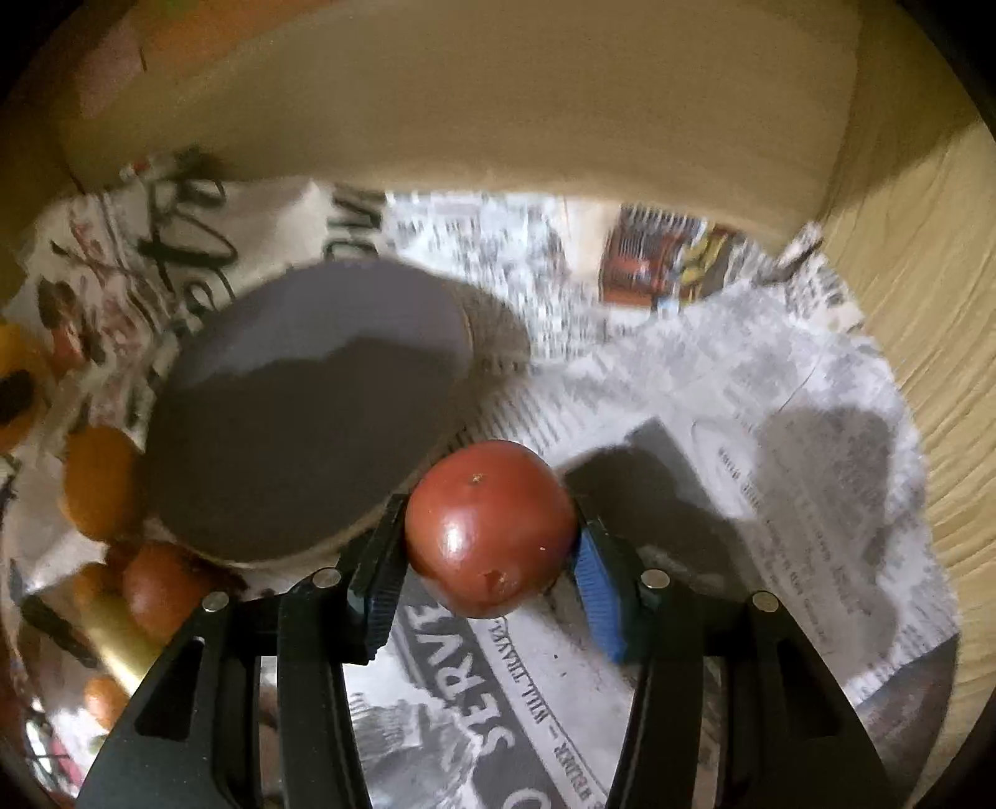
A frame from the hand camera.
Input: From the grey plate at (312, 394), how far is the small dark brown fruit at (489, 521)? Tell me briefly.
Output: Best guess: 13.5 cm.
Input: Which object lies further away from the lens, the grey plate or the small dark brown fruit at (489, 521)? Answer in a sentence.
Output: The farther one is the grey plate.
Input: Find the true width of the small dark brown fruit at (489, 521). Tell me briefly.
Output: The small dark brown fruit at (489, 521): about 4.3 cm.
